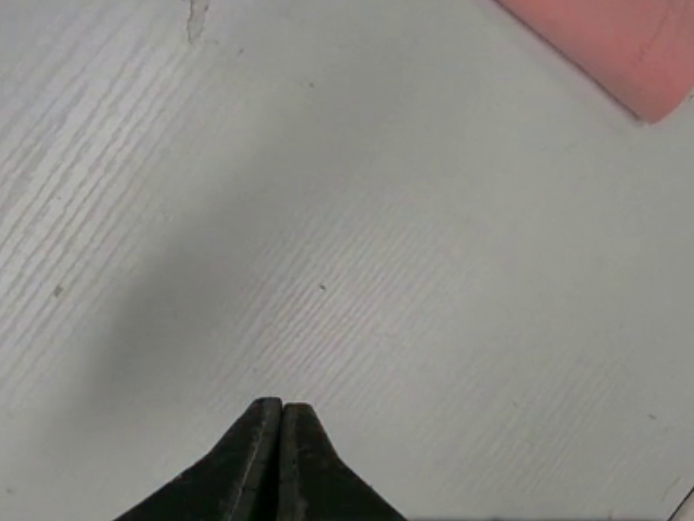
Query: Estimate depth: point 362,162.
A) 143 mm B) 473 mm C) 79 mm D) 260 mm
Result: D
Query: camera to point 80,388 distance pls
A) 531 mm B) 110 mm C) 242 mm D) 1163 mm
Result: C
Query: Looking at this photo, what's the depth of point 522,193?
A) 177 mm B) 277 mm
Result: B
